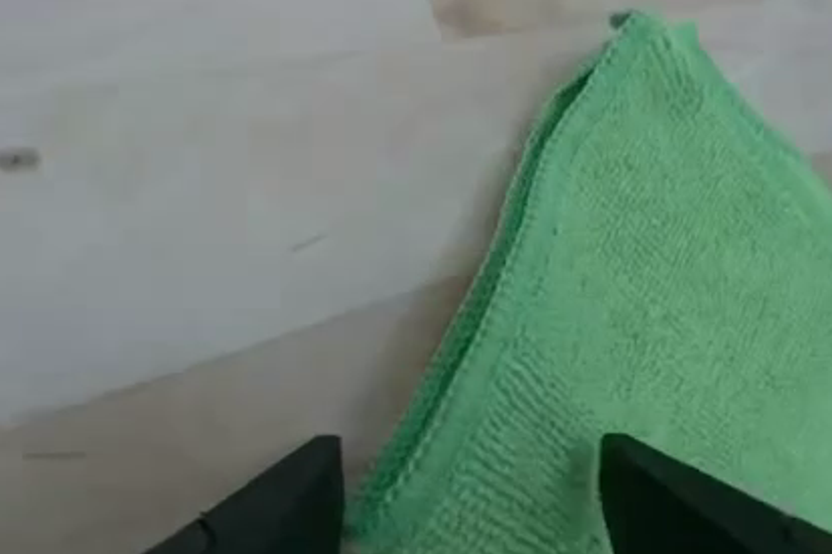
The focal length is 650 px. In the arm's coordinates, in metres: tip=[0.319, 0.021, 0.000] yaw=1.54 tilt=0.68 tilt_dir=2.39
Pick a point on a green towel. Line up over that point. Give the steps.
Green towel: pixel (694, 315)
Where the gripper would land: (461, 468)
Error right in the image ~ 0.063 m
Error up in the image ~ 0.033 m
Image right, in the arm's axes = (cos(yaw), sin(yaw)) = (cos(1.54), sin(1.54)) = (0.031, 1.000)
Image up, in the arm's axes = (-sin(yaw), cos(yaw)) = (-1.000, 0.031)
Move = error right * image right + error up * image up = 0.063 * (0.031, 1.000) + 0.033 * (-1.000, 0.031) = (-0.031, 0.064) m
Goal = tip + move = (0.319, 0.021) + (-0.031, 0.064) = (0.288, 0.085) m
Distance to move = sqrt((-0.031)**2 + 0.064**2) = 0.071 m
Lined up before the move (within 0.02 m)? 0.071 >= 0.02, so no
